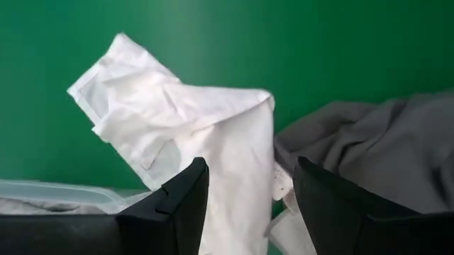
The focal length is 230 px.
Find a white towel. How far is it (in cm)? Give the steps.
Pixel: (191, 134)
Endpoints: (115, 36), (270, 215)
Size in the image = sqrt((270 - 115)**2 + (215 - 36)**2) = 237 px
Actual size ~ 33.3 cm
Depth = focal length * actual size / size in the image = 230 * 33.3 / 237 = 32.3 cm
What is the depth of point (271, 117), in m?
0.31
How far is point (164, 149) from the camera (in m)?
0.32
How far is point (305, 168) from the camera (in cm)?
9.1
